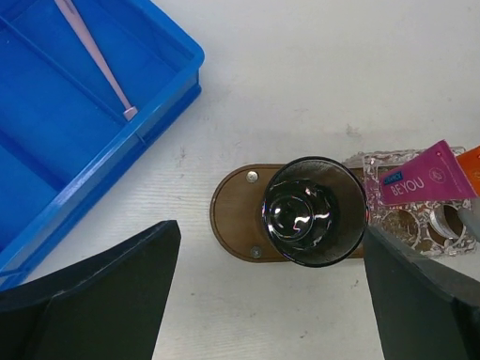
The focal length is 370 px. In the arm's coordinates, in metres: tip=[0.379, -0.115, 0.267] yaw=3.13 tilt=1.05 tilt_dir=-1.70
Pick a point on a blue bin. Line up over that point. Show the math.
Blue bin: at (59, 138)
Where the gripper would land: (232, 240)
Gap right in the picture ≈ -0.176 m
Gap up in the picture ≈ 0.098 m
Picture right, in the arm's axes = (cos(yaw), sin(yaw)) = (cos(3.13), sin(3.13)) = (-1.000, 0.012)
Picture up, in the arm's axes = (-sin(yaw), cos(yaw)) = (-0.012, -1.000)
Move = gap right * picture right + gap up * picture up = -0.176 * (-1.000, 0.012) + 0.098 * (-0.012, -1.000) = (0.175, -0.100) m
Goal = tip + move = (0.379, -0.115) + (0.175, -0.100) = (0.554, -0.215) m
Length of the move = sqrt(0.175^2 + (-0.100)^2) = 0.202 m
Already lined up (within 0.02 m)? 0.202 >= 0.02, so no
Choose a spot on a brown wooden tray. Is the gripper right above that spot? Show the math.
Brown wooden tray: at (237, 202)
Where the gripper would land: (232, 240)
Gap right in the picture ≈ 0.003 m
Gap up in the picture ≈ 0.037 m
Picture right, in the arm's axes = (cos(yaw), sin(yaw)) = (cos(3.13), sin(3.13)) = (-1.000, 0.012)
Picture up, in the arm's axes = (-sin(yaw), cos(yaw)) = (-0.012, -1.000)
Move = gap right * picture right + gap up * picture up = 0.003 * (-1.000, 0.012) + 0.037 * (-0.012, -1.000) = (-0.003, -0.037) m
Goal = tip + move = (0.379, -0.115) + (-0.003, -0.037) = (0.376, -0.152) m
Length of the move = sqrt((-0.003)^2 + (-0.037)^2) = 0.037 m
Lined up (within 0.02 m)? 0.037 >= 0.02, so no
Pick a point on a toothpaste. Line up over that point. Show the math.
Toothpaste: at (432, 176)
Where the gripper would land: (232, 240)
Gap right in the picture ≈ 0.136 m
Gap up in the picture ≈ 0.048 m
Picture right, in the arm's axes = (cos(yaw), sin(yaw)) = (cos(3.13), sin(3.13)) = (-1.000, 0.012)
Picture up, in the arm's axes = (-sin(yaw), cos(yaw)) = (-0.012, -1.000)
Move = gap right * picture right + gap up * picture up = 0.136 * (-1.000, 0.012) + 0.048 * (-0.012, -1.000) = (-0.137, -0.046) m
Goal = tip + move = (0.379, -0.115) + (-0.137, -0.046) = (0.242, -0.161) m
Length of the move = sqrt((-0.137)^2 + (-0.046)^2) = 0.145 m
Already lined up (within 0.02 m)? 0.145 >= 0.02, so no
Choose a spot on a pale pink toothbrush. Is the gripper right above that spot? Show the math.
Pale pink toothbrush: at (65, 5)
Where the gripper would land: (232, 240)
Gap right in the picture ≈ -0.181 m
Gap up in the picture ≈ 0.236 m
Picture right, in the arm's axes = (cos(yaw), sin(yaw)) = (cos(3.13), sin(3.13)) = (-1.000, 0.012)
Picture up, in the arm's axes = (-sin(yaw), cos(yaw)) = (-0.012, -1.000)
Move = gap right * picture right + gap up * picture up = -0.181 * (-1.000, 0.012) + 0.236 * (-0.012, -1.000) = (0.178, -0.238) m
Goal = tip + move = (0.379, -0.115) + (0.178, -0.238) = (0.557, -0.353) m
Length of the move = sqrt(0.178^2 + (-0.238)^2) = 0.297 m
Lined up (within 0.02 m)? 0.297 >= 0.02, so no
